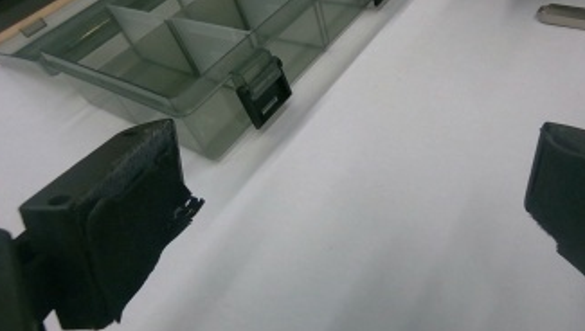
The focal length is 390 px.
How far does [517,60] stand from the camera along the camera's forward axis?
18.4 centimetres

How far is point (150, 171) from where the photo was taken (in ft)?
0.27

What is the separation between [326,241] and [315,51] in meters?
0.12

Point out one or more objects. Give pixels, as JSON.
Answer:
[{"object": "box", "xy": [215, 20]}]

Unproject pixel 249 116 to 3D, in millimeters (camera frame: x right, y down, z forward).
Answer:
(-20, -24, 188)

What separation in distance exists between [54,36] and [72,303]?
8.52 inches

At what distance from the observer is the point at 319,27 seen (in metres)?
0.22

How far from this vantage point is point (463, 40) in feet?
0.67

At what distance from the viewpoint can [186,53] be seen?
8.92 inches

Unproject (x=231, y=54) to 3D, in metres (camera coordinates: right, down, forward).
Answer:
(-0.026, -0.048, 0.171)

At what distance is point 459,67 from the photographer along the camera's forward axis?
191 mm

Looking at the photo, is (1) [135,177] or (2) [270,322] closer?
(1) [135,177]

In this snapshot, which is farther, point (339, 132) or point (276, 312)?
point (339, 132)

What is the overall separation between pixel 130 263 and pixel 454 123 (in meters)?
0.14

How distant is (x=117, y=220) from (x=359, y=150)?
0.392 feet

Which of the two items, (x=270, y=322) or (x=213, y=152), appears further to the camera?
(x=213, y=152)

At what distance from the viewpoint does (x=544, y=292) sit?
0.380ft

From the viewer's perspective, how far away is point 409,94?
7.43 inches
